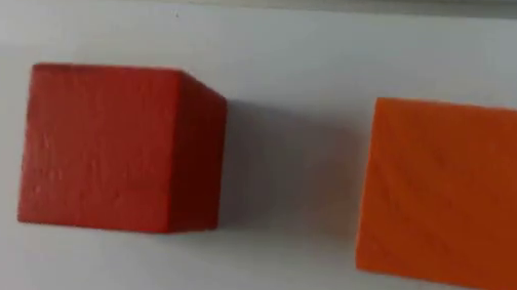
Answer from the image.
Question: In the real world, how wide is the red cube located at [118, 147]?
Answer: The true width of the red cube located at [118, 147] is 6.9 cm.

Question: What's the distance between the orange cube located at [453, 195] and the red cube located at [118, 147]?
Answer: Measured in 3D, the distance from the orange cube located at [453, 195] to the red cube located at [118, 147] is 10.2 cm.

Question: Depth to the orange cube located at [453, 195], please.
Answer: The camera sees the orange cube located at [453, 195] at a depth of 17.3 cm.

